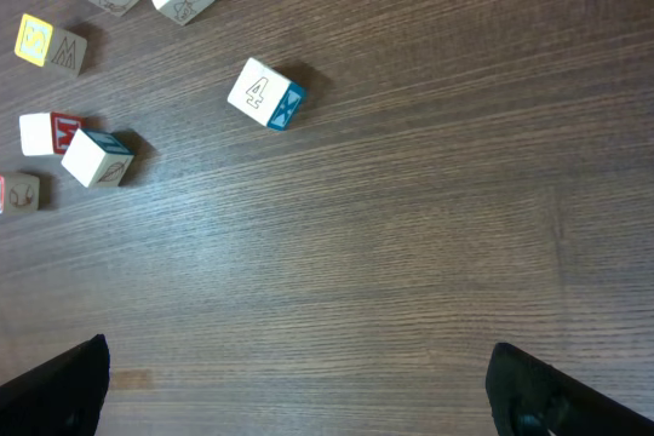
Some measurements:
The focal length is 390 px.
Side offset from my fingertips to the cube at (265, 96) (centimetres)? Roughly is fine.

Left by 2 centimetres

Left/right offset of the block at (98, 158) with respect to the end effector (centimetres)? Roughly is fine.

Left by 14 centimetres

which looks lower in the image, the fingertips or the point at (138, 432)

The point at (138, 432)

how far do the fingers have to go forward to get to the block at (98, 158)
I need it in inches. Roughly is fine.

7 inches

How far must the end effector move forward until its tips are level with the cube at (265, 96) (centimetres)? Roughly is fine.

17 centimetres

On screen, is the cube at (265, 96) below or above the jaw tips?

Above

